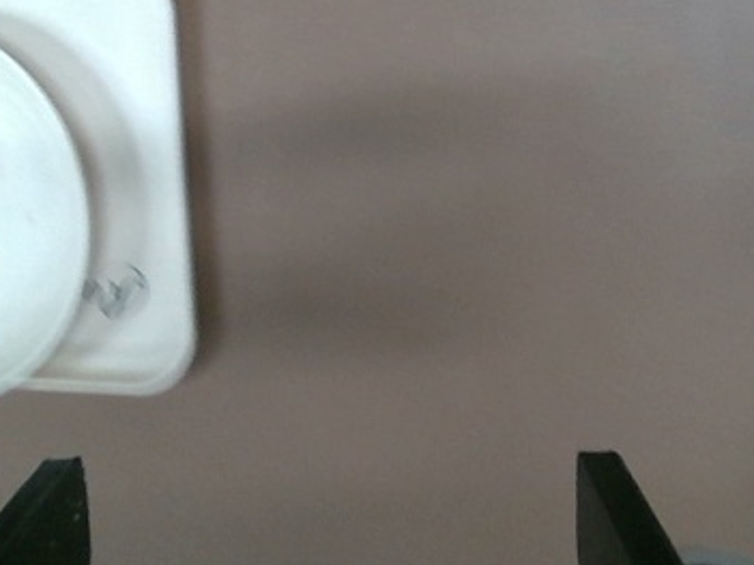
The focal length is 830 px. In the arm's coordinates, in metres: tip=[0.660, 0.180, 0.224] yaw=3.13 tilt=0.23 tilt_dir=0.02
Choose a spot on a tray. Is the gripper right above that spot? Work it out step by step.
Tray: at (157, 76)
Going straight down, the gripper lands at: (471, 237)
Error right in the picture ≈ -0.147 m
Error up in the picture ≈ 0.075 m
Picture right, in the arm's axes = (cos(yaw), sin(yaw)) = (cos(3.13), sin(3.13)) = (-1.000, 0.012)
Picture up, in the arm's axes = (-sin(yaw), cos(yaw)) = (-0.012, -1.000)
Move = error right × picture right + error up × picture up = -0.147 × (-1.000, 0.012) + 0.075 × (-0.012, -1.000) = (0.146, -0.077) m
New position = tip + move = (0.660, 0.180) + (0.146, -0.077) = (0.806, 0.103) m
Distance to move = √(0.146² + (-0.077)²) = 0.165 m
Lined up (within 0.02 m)? 0.165 ≥ 0.02, so no
